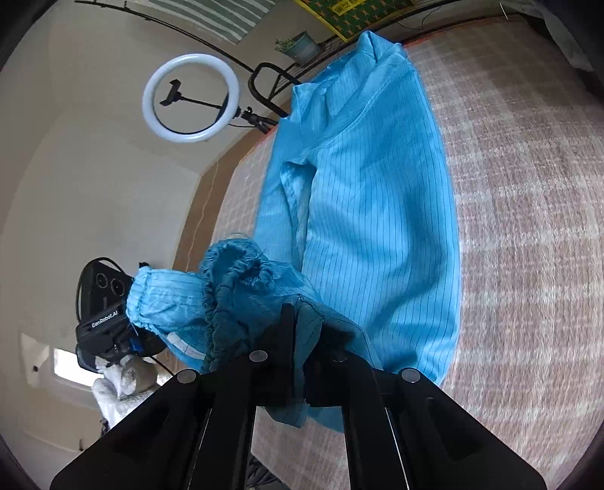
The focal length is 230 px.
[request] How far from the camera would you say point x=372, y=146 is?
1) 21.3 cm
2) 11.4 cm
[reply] 1
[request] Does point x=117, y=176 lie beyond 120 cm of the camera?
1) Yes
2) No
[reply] 1
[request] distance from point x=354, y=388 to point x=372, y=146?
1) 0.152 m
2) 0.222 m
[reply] 2
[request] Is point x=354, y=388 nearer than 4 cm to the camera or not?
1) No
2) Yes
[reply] 1
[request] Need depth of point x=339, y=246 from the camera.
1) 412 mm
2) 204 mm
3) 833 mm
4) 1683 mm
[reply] 2
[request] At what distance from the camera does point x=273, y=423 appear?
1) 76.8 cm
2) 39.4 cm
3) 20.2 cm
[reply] 3
